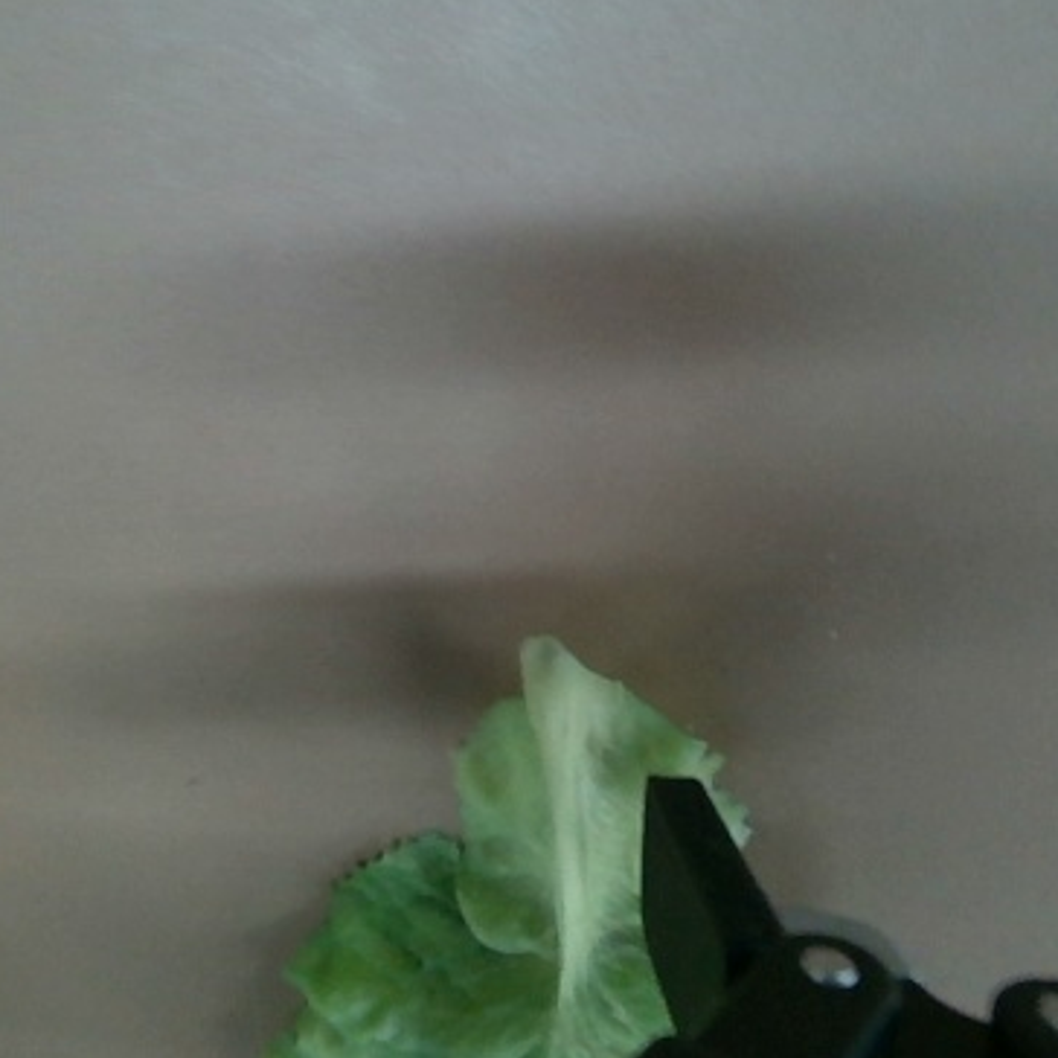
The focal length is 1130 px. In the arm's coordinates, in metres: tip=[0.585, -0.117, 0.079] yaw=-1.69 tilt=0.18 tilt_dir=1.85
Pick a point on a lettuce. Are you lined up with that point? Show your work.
Lettuce: pixel (478, 957)
Where the gripper would land: (406, 598)
Offset right in the picture ≈ 0.016 m
Offset up in the picture ≈ -0.084 m
Picture right, in the arm's axes = (cos(yaw), sin(yaw)) = (cos(-1.69), sin(-1.69)) = (-0.119, -0.993)
Picture up, in the arm's axes = (-sin(yaw), cos(yaw)) = (0.993, -0.119)
Move = offset right · picture right + offset up · picture up = 0.016 · (-0.119, -0.993) + (-0.084) · (0.993, -0.119) = (-0.085, -0.006) m
New position = tip + move = (0.585, -0.117) + (-0.085, -0.006) = (0.500, -0.123) m
Distance to move = √((-0.085)² + (-0.006)²) = 0.085 m
Lined up (within 0.02 m)? 0.085 ≥ 0.02, so no
